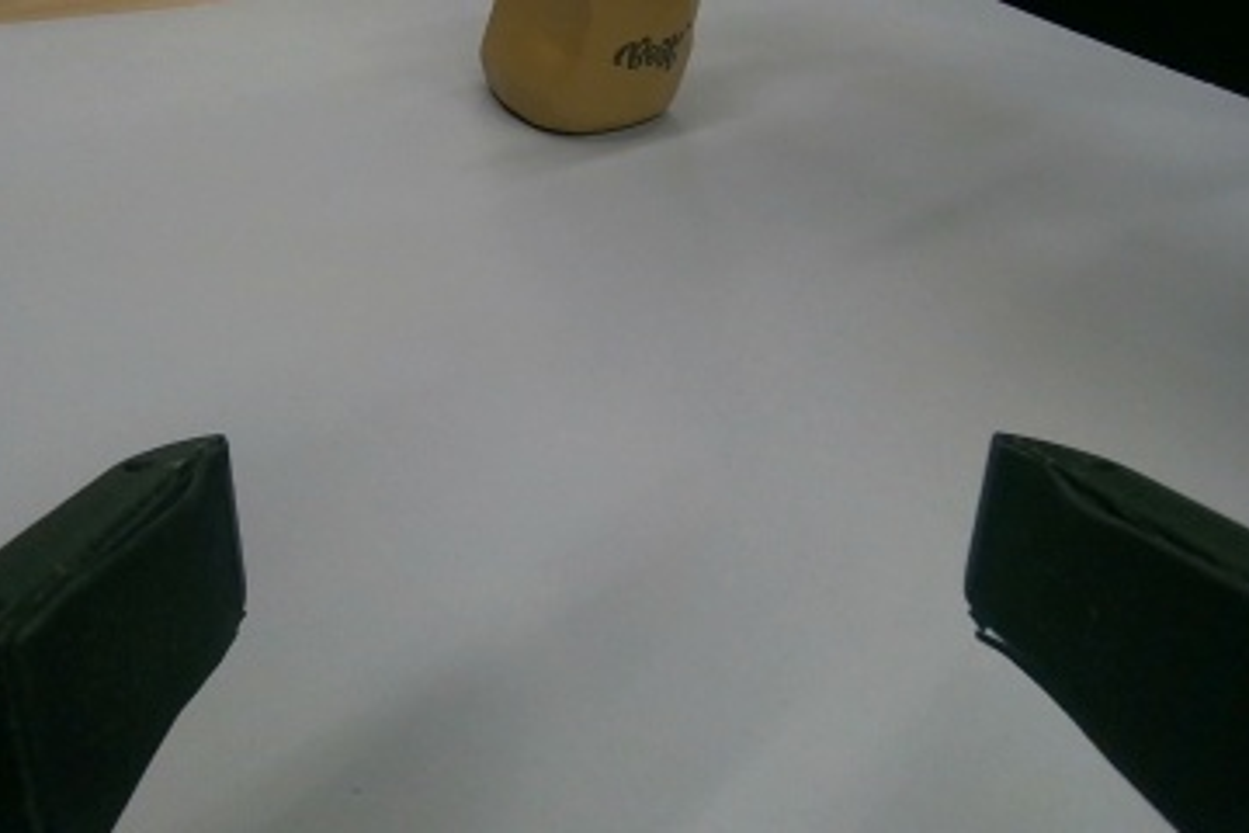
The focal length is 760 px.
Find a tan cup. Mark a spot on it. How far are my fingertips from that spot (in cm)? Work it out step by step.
Where the fingertips would meet: at (588, 466), depth ≈ 11.4 cm
Tan cup: at (581, 57), depth ≈ 27.6 cm
Ahead = object depth - fingertip depth = 27.6 - 11.4 = 16.2 cm
Right of the fingertips ≈ 1.1 cm
Down from the fingertips ≈ -14.0 cm
Straight-line distance = √(ahead² + right² + down²) = √(16.2² + 1.1² + (-14.0)²) = 21.4 cm
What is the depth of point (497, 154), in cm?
28.3
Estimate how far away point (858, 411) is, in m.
0.210
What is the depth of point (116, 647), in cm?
6.5
